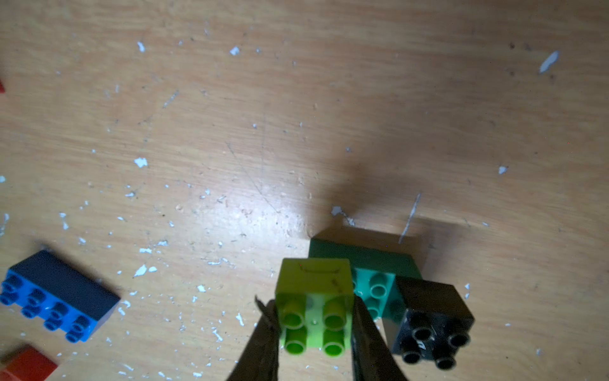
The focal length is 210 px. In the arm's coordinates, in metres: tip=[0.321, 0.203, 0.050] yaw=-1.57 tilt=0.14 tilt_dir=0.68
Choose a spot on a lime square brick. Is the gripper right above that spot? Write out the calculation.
Lime square brick: at (314, 291)
Spot straight below the gripper: (309, 310)
Offset right in the picture ≈ 0.002 m
Offset up in the picture ≈ 0.018 m
Picture right, in the arm's axes = (cos(yaw), sin(yaw)) = (cos(-1.57), sin(-1.57)) = (0.001, -1.000)
Picture up, in the arm's axes = (-sin(yaw), cos(yaw)) = (1.000, 0.001)
Move = offset right × picture right + offset up × picture up = 0.002 × (0.001, -1.000) + 0.018 × (1.000, 0.001) = (0.018, -0.002) m
New position = tip + move = (0.321, 0.203) + (0.018, -0.002) = (0.339, 0.201) m
Length of the move = √(0.018² + (-0.002)²) = 0.018 m
Lined up (within 0.02 m)? 0.018 < 0.02, so yes
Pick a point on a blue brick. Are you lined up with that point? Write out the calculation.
Blue brick: at (55, 294)
Spot straight below the gripper: (309, 310)
Offset right in the picture ≈ -0.177 m
Offset up in the picture ≈ -0.036 m (measured parallel to the ground, though from here the point appears above the landing spot)
Picture right, in the arm's axes = (cos(yaw), sin(yaw)) = (cos(-1.57), sin(-1.57)) = (0.001, -1.000)
Picture up, in the arm's axes = (-sin(yaw), cos(yaw)) = (1.000, 0.001)
Move = offset right × picture right + offset up × picture up = -0.177 × (0.001, -1.000) + (-0.036) × (1.000, 0.001) = (-0.036, 0.177) m
New position = tip + move = (0.321, 0.203) + (-0.036, 0.177) = (0.285, 0.380) m
Length of the move = √((-0.036)² + 0.177²) = 0.181 m
Lined up (within 0.02 m)? 0.181 ≥ 0.02, so no
